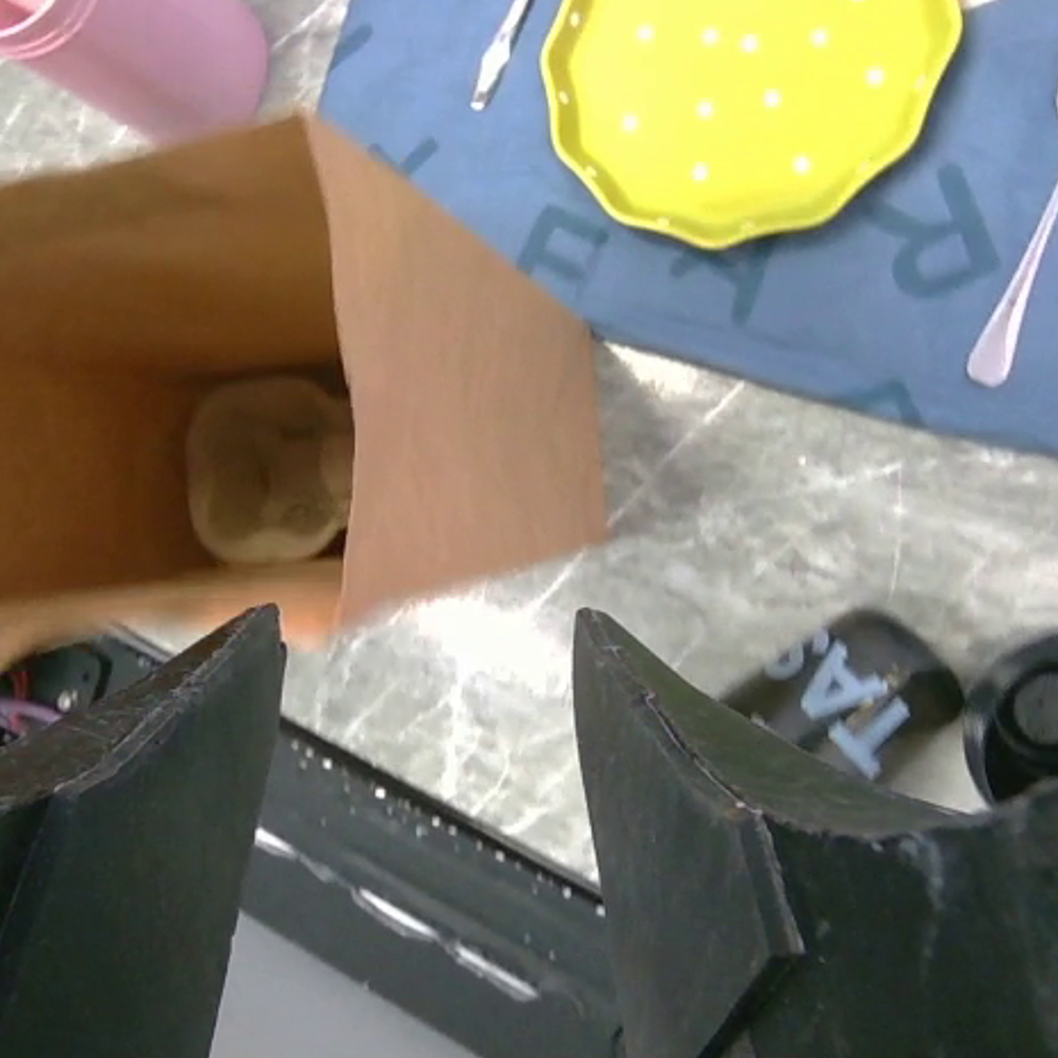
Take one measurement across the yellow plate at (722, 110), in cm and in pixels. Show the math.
Physical size ≈ 18.1 cm
Edges: (549, 113), (924, 113)
Size in the image = 924 − 549 = 375 px
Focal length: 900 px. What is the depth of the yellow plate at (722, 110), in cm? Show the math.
Distance = focal length × physical size ÷ size in the image = 900 × 18.1 ÷ 375 = 43.4 cm
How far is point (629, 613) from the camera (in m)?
0.482
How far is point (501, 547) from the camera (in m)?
0.314
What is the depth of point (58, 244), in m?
0.270
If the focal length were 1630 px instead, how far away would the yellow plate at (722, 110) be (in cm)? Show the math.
Distance = focal length × physical size ÷ size in the image = 1630 × 18.1 ÷ 375 = 78.7 cm
